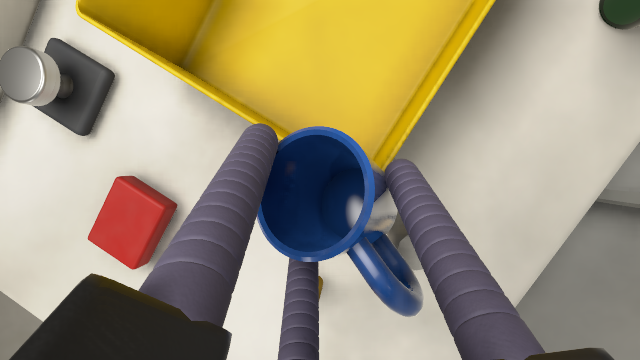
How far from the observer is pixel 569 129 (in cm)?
27.8

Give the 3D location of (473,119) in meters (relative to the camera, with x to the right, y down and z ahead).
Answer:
(0.176, -0.069, 0.290)

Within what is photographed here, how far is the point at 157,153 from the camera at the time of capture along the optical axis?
1.129 feet

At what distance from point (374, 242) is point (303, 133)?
0.074 m

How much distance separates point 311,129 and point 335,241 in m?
0.071

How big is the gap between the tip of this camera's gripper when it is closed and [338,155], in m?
0.019

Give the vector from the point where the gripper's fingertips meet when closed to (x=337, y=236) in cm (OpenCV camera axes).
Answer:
(1.0, 3.5, 2.6)

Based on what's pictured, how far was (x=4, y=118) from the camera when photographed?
372 millimetres

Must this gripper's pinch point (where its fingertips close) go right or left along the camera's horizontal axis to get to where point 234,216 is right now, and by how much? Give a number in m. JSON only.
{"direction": "left", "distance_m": 0.023}

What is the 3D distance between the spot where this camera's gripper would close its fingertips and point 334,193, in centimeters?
3.7

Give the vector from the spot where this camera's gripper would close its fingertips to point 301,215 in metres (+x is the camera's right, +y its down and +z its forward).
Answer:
(-0.012, 0.019, 0.010)

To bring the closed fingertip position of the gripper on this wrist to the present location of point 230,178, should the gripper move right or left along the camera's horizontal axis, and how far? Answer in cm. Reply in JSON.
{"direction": "left", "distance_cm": 2.8}

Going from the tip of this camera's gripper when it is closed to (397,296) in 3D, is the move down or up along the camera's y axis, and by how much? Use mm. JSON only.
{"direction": "down", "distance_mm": 42}

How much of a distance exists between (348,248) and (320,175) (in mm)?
71

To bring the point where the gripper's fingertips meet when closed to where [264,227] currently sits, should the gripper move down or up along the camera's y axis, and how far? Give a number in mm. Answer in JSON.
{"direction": "down", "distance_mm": 20}

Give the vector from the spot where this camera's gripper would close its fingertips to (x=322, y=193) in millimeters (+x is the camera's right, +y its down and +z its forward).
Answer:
(1, 7, 38)

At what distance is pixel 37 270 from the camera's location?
38.2 centimetres

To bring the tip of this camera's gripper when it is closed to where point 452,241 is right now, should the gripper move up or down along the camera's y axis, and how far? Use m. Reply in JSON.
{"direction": "down", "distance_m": 0.017}

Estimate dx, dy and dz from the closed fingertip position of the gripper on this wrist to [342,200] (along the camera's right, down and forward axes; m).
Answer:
(0.014, 0.012, 0.031)

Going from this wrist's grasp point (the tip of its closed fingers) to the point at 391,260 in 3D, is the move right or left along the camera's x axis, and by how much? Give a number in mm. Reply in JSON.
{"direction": "right", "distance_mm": 37}
